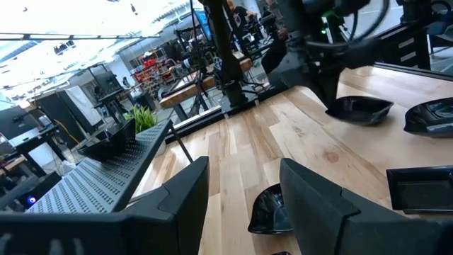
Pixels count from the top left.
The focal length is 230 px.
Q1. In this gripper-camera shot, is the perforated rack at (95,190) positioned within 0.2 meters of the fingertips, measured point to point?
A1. nope

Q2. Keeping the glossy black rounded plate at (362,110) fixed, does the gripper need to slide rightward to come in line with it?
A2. yep

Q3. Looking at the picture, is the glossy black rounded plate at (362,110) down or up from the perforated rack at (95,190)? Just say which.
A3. up

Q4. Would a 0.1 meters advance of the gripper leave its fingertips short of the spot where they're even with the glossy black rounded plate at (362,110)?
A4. yep

